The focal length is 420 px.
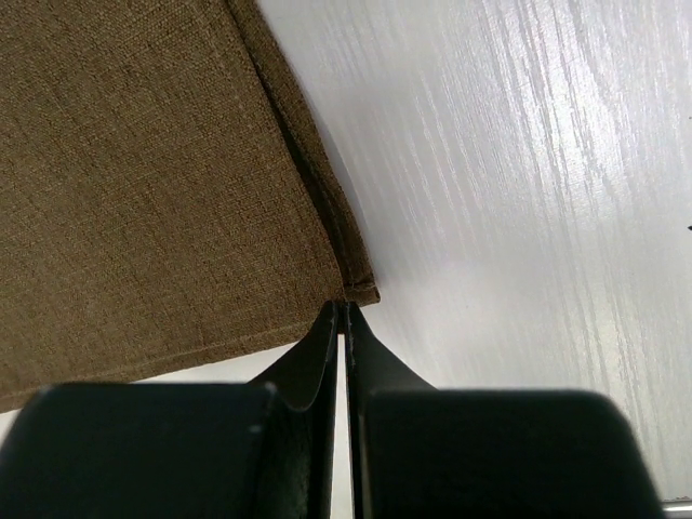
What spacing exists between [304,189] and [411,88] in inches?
1.87

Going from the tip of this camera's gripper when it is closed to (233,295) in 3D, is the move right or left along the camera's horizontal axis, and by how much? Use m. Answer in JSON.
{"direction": "left", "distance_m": 0.043}

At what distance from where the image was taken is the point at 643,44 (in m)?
0.111

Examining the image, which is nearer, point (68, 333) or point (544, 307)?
point (544, 307)

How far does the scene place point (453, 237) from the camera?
14.7 cm

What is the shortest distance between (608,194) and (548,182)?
0.061 feet

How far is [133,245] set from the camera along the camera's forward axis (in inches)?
6.56

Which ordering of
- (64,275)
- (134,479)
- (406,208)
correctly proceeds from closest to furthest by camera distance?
(134,479), (406,208), (64,275)

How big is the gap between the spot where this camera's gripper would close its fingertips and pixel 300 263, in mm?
24

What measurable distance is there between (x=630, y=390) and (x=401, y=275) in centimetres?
10.3

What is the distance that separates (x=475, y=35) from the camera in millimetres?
117

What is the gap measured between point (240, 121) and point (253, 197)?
2.6 cm

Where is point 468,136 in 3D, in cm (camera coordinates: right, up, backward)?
(3.7, 3.8, -13.0)

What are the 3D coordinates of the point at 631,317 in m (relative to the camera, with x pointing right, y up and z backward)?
(0.102, -0.021, -0.150)

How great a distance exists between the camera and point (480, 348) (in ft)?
0.550

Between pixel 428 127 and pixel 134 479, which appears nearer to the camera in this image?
pixel 134 479

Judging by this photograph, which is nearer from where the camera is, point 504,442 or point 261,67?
point 504,442

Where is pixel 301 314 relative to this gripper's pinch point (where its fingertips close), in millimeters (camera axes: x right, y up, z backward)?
(-16, -4, -19)

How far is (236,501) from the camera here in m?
0.029

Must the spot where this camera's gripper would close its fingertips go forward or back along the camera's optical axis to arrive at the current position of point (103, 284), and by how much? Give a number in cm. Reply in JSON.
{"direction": "forward", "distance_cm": 2.9}

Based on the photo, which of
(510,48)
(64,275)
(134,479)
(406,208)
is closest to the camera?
(134,479)

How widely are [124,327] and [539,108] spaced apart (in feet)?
0.603

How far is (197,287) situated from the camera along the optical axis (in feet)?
0.560

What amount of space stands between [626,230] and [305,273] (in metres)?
0.110

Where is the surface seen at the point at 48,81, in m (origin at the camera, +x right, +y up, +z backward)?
(-0.101, 0.060, -0.141)

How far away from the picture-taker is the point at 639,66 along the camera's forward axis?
0.373 feet

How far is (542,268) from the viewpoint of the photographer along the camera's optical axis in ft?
0.482
